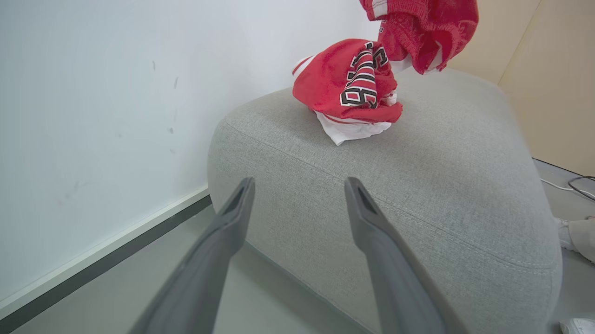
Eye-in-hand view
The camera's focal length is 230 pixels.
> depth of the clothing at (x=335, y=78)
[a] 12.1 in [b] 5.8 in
a
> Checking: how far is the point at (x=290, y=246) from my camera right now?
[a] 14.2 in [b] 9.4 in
a
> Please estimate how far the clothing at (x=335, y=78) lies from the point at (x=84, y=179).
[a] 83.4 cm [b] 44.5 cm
b
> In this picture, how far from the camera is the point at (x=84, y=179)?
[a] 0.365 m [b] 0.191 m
a
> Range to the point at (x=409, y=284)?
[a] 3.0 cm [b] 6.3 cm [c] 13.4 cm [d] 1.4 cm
b
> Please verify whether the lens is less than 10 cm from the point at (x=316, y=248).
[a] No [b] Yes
a
